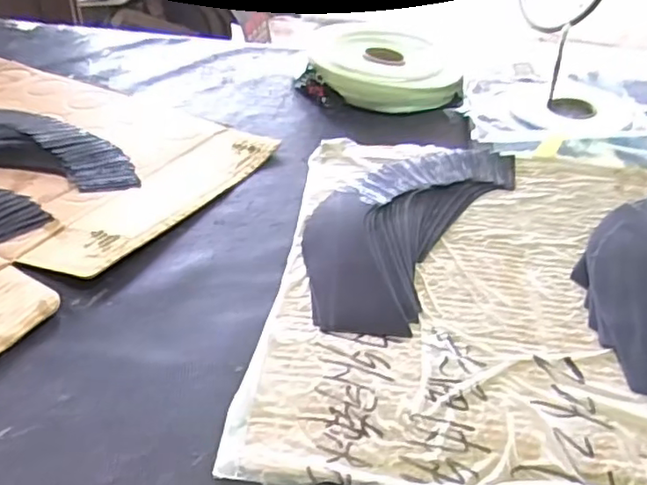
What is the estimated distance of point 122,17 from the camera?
7.987ft

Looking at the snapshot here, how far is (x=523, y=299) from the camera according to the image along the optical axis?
1.452ft

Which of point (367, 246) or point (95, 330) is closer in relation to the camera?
point (95, 330)

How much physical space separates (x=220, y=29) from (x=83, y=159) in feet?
6.906

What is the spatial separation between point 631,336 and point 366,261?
180 millimetres

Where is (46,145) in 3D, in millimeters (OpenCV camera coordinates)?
(-257, -90, 589)

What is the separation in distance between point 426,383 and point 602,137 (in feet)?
1.223

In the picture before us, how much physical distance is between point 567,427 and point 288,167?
0.342 metres

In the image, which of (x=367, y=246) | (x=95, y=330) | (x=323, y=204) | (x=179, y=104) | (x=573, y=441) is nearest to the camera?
(x=573, y=441)

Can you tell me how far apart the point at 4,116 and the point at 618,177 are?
0.590 meters

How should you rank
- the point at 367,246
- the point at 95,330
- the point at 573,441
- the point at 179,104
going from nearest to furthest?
the point at 573,441 → the point at 95,330 → the point at 367,246 → the point at 179,104

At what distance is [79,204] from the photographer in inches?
20.88

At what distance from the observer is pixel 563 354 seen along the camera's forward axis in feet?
1.328

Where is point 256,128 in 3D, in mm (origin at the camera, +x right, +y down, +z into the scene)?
(-69, -117, 655)

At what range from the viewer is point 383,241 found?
0.469 meters

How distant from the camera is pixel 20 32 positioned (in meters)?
0.860

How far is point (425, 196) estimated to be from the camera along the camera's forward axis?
0.515 m

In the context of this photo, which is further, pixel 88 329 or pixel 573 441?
pixel 88 329

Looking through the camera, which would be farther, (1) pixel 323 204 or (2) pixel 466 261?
(1) pixel 323 204

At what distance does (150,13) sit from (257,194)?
2153 millimetres

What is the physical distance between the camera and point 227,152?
60.6cm

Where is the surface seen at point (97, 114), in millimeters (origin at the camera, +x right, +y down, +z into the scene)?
(-241, -136, 675)

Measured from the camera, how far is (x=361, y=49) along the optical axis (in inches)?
28.84
